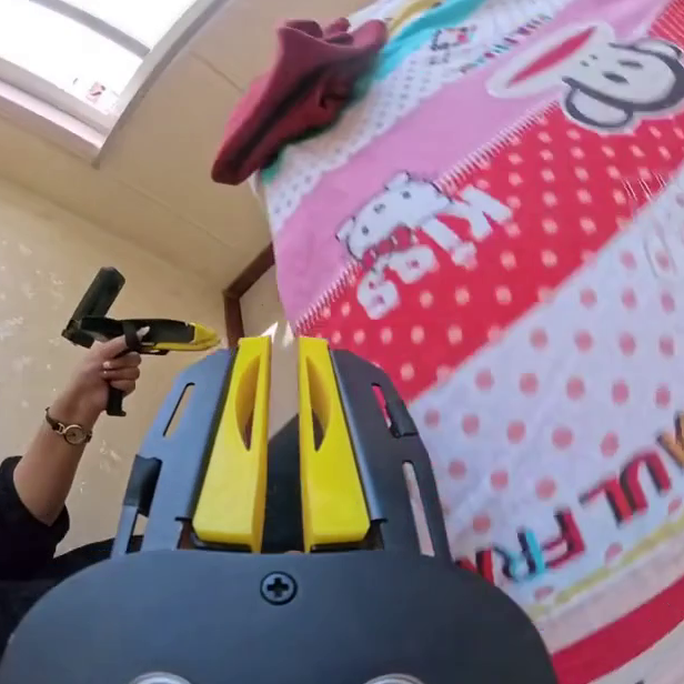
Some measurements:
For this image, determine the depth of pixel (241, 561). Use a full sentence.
Seen from the camera, pixel (241, 561) lies at a depth of 1.8 inches.

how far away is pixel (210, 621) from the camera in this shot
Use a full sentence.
The depth at pixel (210, 621) is 1.4 inches.

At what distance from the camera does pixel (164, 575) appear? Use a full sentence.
Looking through the camera, pixel (164, 575) is about 1.5 inches away.

